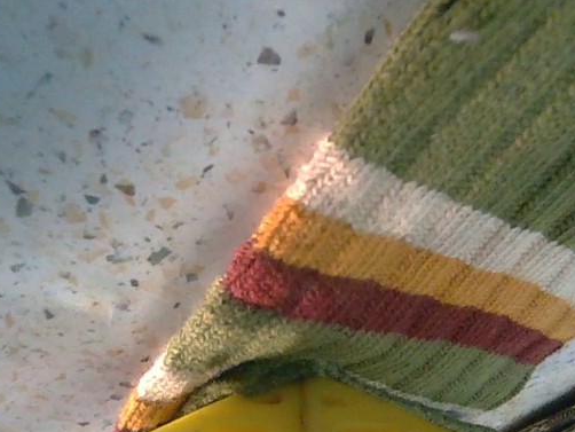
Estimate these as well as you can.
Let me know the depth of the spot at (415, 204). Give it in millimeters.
70
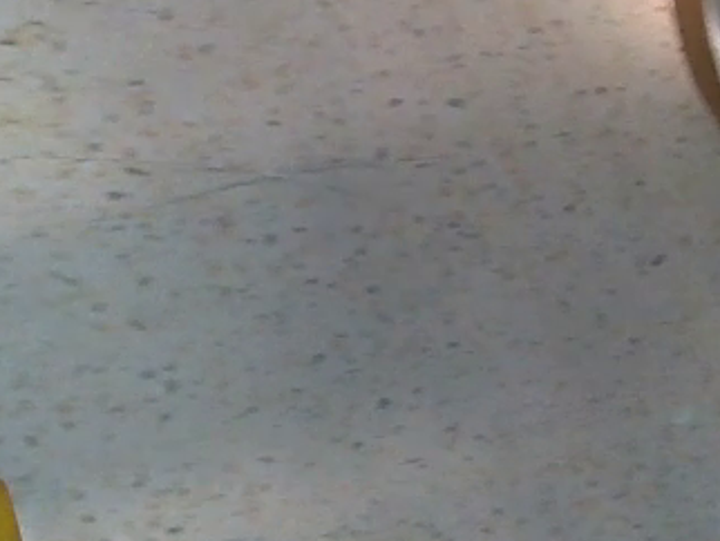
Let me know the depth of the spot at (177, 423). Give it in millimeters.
261
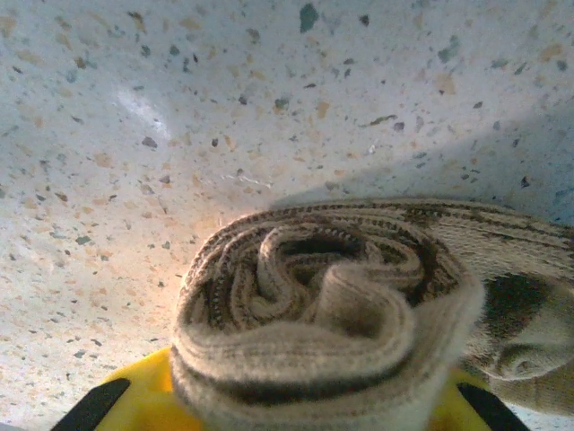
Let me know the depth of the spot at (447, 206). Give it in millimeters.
82
